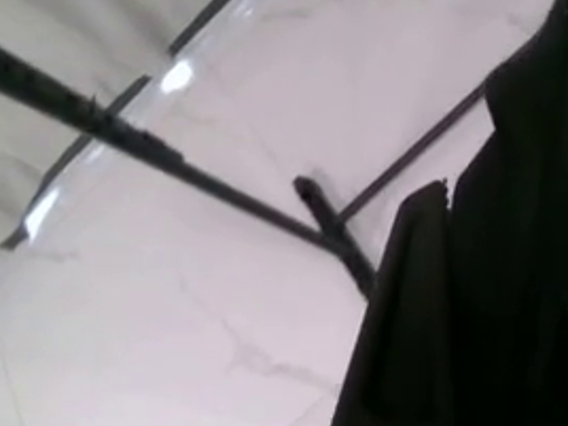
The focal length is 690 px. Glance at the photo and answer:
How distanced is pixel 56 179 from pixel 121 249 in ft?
1.00

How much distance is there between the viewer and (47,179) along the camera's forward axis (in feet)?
5.76

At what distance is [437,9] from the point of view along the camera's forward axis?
51.85 inches

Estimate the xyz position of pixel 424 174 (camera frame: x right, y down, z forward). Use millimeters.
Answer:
(252, -68, 1203)

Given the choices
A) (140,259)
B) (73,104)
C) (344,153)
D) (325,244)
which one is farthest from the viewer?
(140,259)

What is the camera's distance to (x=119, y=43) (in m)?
1.58

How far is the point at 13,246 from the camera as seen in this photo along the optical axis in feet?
5.80

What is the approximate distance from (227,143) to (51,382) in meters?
0.64

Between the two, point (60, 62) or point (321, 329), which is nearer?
point (321, 329)

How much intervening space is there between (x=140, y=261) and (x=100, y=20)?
1.701 feet

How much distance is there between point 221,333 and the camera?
1.35 meters

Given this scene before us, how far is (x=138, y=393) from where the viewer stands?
55.76 inches

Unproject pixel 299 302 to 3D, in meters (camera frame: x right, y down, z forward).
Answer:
(0.034, 0.163, 1.274)

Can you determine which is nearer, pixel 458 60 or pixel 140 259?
pixel 458 60

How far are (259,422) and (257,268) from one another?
290mm

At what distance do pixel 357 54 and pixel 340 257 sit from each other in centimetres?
44.6

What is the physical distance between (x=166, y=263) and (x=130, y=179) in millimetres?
253

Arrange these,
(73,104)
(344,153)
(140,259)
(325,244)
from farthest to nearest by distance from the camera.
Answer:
1. (140,259)
2. (344,153)
3. (325,244)
4. (73,104)

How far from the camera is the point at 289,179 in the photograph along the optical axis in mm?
1384

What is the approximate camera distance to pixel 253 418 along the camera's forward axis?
1.25 meters

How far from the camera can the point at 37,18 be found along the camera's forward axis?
1.48 m

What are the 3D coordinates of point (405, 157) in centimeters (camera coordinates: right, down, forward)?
(22.5, -10.0, 124.2)

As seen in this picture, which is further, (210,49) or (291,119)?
(210,49)
